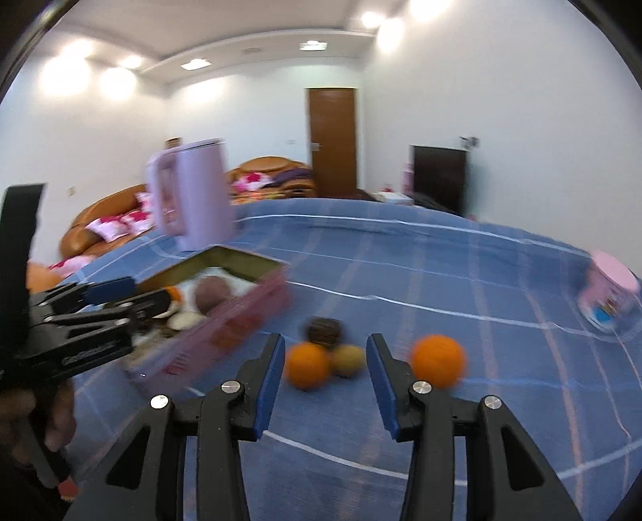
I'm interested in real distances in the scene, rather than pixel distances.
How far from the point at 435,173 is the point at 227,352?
6.091 ft

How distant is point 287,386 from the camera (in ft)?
0.60

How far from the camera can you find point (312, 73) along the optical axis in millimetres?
3214

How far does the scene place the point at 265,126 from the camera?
3.58 metres

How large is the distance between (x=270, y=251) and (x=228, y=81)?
4.58m

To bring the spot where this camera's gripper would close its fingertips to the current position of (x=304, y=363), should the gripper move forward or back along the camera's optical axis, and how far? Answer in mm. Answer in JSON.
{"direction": "forward", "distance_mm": 43}

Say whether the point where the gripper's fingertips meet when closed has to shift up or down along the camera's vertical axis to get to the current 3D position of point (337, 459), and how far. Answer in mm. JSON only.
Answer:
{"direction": "down", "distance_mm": 82}

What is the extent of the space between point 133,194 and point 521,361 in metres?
3.55

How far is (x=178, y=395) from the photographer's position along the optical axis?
0.17 m

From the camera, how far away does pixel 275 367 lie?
0.09 metres

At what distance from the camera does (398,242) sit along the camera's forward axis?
377 mm

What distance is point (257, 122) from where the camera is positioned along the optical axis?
3534 millimetres

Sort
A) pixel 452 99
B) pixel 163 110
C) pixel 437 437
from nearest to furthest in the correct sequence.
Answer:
pixel 437 437
pixel 452 99
pixel 163 110

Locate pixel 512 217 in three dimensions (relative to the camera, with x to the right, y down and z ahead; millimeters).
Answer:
(1065, -328, 1062)

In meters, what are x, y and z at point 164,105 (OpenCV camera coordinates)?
(-2.932, -3.151, 2.997)

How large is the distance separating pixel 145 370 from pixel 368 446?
0.17 metres

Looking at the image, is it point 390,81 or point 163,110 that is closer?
point 390,81

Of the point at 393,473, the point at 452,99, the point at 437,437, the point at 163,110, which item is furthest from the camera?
the point at 163,110

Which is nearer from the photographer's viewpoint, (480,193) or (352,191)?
(480,193)

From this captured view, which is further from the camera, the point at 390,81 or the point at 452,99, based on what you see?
the point at 390,81

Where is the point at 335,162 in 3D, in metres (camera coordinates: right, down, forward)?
(0.205, -2.024, 4.057)

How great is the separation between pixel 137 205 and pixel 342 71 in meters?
3.91

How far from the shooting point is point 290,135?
3.72 meters

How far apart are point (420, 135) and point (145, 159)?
3881mm

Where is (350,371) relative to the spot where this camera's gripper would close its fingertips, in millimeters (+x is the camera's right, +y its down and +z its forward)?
(20, 37, 51)

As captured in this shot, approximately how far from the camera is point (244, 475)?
11.3 cm

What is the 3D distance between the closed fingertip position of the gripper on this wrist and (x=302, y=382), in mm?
61
